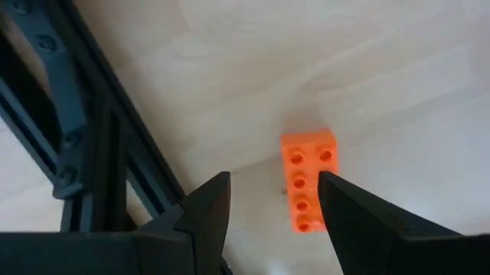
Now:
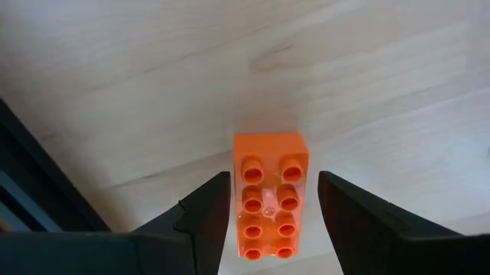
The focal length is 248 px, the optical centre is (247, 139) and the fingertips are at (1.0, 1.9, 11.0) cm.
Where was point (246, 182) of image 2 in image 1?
[292, 166]
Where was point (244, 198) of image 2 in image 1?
[293, 178]
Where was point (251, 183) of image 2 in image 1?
[296, 166]
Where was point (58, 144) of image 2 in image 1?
[172, 150]
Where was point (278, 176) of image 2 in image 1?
[316, 159]
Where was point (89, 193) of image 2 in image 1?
[187, 187]
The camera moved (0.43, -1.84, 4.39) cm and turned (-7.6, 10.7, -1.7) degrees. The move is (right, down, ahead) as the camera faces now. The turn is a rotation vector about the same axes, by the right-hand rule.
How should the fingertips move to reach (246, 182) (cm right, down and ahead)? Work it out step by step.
In image 1: (292, 166)
Lens distortion: small
Corrected for the turn = (292, 166) rotated by (7.6, -10.7, 1.7) degrees = (245, 133)
Parallax in y = 133 - 182 = -49 px
Pixels from centre = 133 - 139 = -6 px
Depth = (focal length · move down - pixels from centre · move ahead) / parallax = (248 · (-1.84) - (-6) · 4.39) / (-49) = (-456.32 - (-26.34)) / (-49) = -429.98 / (-49) = 8.8 cm
Right of the camera = (x - centre x) · depth / focal length = (246 - 247) · 8.8 / 248 = 0.0 cm
Down from the camera = (y - centre y) · depth / focal length = (182 - 139) · 8.8 / 248 = 1.5 cm
Offset = (right, down, depth) - fingertips = (0.0, 1.5, 8.8) - (1.0, 1.9, 11.0) = (-1.0, -0.4, -2.2) cm
Would closing now pinch that exact spot? maybe
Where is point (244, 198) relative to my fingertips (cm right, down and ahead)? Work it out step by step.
In image 1: (293, 178)
Lens distortion: small
Corrected for the turn = (293, 178) rotated by (7.6, -10.7, 1.7) degrees = (245, 145)
Parallax in y = 145 - 198 = -53 px
Pixels from centre = 145 - 139 = 6 px
Depth = (focal length · move down - pixels from centre · move ahead) / parallax = (248 · (-1.84) - 6 · 4.39) / (-53) = (-456.32 - 26.34) / (-53) = -482.66 / (-53) = 9.1 cm
Right of the camera = (x - centre x) · depth / focal length = (244 - 247) · 9.1 / 248 = -0.1 cm
Down from the camera = (y - centre y) · depth / focal length = (198 - 139) · 9.1 / 248 = 2.2 cm
Offset = (right, down, depth) - fingertips = (-0.1, 2.2, 9.1) - (1.0, 1.9, 11.0) = (-1.1, 0.3, -1.9) cm
Would closing now pinch that exact spot? yes
